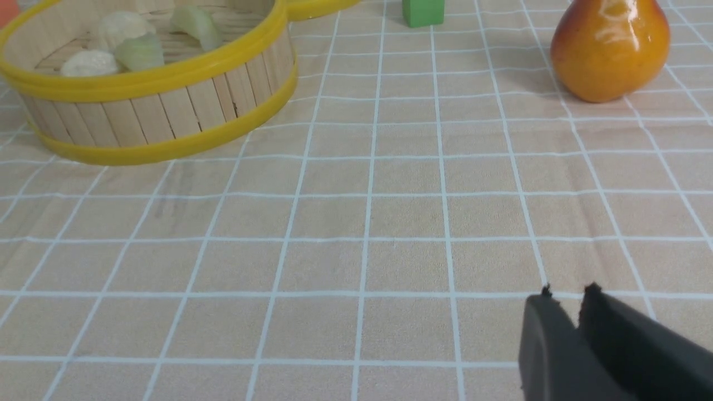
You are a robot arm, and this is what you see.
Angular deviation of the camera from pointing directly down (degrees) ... 48°
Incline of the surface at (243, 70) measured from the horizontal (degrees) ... 89°
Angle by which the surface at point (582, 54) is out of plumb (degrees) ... 12°
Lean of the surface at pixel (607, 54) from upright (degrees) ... 20°
